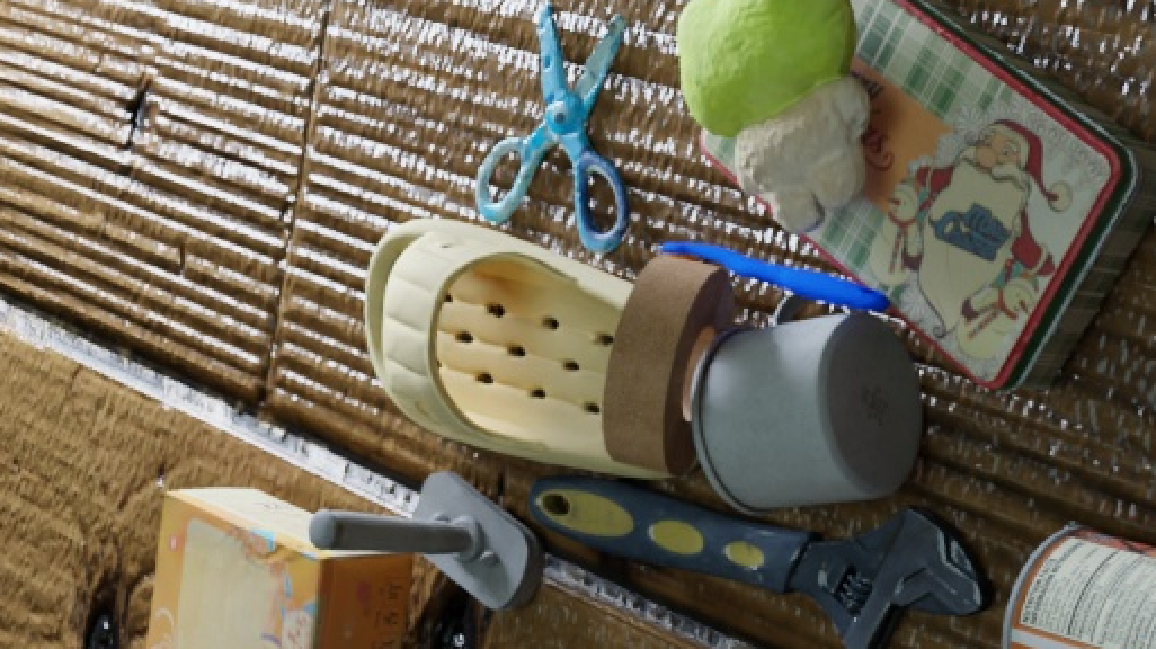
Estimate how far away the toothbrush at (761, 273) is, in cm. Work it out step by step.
Edges: (664, 242), (889, 306)
Physical size across the line of sight ≈ 10.5 cm
Apparent size = √((889 − 664)² + (306 − 242)²) = 234 px
Focal length ≈ 2070 px
Depth = focal length × physical size ÷ apparent size = 2070 × 10.5 ÷ 234 = 92.9 cm
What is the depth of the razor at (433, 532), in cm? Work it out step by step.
Edges: (315, 512), (537, 591)
Physical size across the line of sight ≈ 11.9 cm
Apparent size = √((537 − 315)² + (591 − 512)²) = 236 px
Depth = focal length × physical size ÷ apparent size = 2070 × 11.9 ÷ 236 = 104.4 cm
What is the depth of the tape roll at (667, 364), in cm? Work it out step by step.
Edges: (692, 258), (636, 466)
Physical size across the line of sight ≈ 9.5 cm
Apparent size = √((692 − 636)² + (466 − 258)²) = 215 px
Depth = focal length × physical size ÷ apparent size = 2070 × 9.5 ÷ 215 = 91.5 cm
